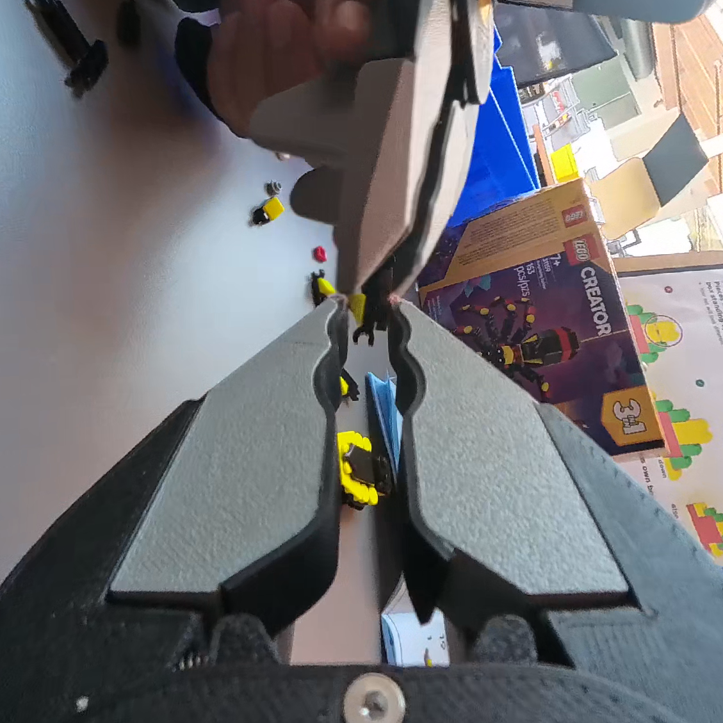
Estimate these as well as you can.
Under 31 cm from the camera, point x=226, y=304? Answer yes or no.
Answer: Yes
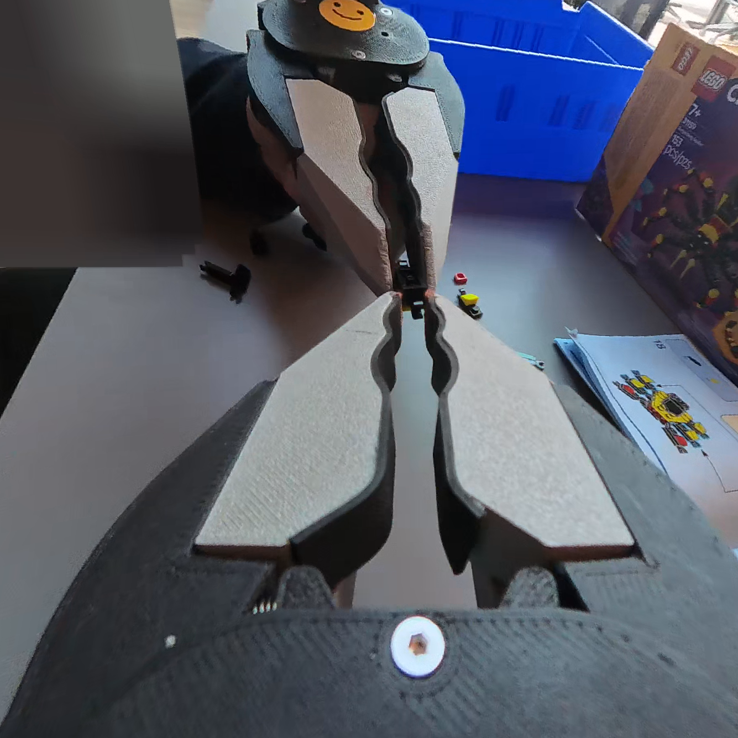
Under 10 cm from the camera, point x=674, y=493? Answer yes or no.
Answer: Yes
